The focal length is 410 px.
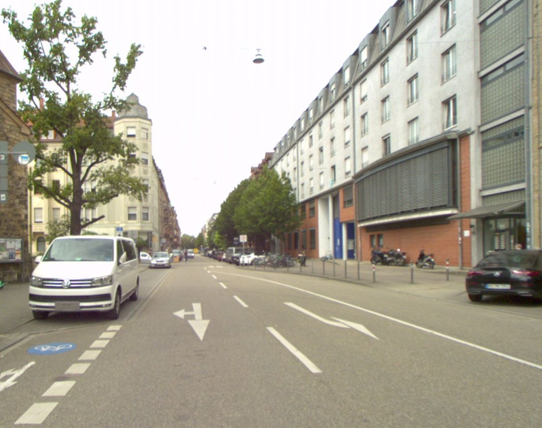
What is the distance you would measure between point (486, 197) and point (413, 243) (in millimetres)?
6454

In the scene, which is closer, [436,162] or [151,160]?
[436,162]

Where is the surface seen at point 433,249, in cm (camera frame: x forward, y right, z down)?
(2674, 928, 227)

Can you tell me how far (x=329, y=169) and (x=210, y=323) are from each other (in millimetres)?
37160

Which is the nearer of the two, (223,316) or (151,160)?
(223,316)

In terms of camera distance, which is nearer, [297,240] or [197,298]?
[197,298]

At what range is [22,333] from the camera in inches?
284

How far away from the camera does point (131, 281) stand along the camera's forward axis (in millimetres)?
10386

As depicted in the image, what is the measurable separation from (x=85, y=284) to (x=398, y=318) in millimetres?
7370

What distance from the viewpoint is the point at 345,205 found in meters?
40.6

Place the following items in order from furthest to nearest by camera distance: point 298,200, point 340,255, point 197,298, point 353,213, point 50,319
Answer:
point 298,200 > point 340,255 > point 353,213 > point 197,298 > point 50,319

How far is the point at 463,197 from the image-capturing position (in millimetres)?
24267

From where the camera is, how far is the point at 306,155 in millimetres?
53292

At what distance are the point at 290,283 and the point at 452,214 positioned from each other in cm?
1027

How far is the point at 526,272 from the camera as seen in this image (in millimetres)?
11721

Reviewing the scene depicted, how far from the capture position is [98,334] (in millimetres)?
7538

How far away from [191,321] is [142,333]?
1.72 m

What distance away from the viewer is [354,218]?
38.3m

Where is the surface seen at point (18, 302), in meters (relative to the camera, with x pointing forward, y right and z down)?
(10.91, -7.70, 2.66)

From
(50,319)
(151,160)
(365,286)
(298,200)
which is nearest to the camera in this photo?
(50,319)

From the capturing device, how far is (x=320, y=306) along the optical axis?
40.1ft

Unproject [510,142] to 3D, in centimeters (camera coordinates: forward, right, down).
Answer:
(2178, 1056, -312)

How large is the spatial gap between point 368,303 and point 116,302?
26.3ft
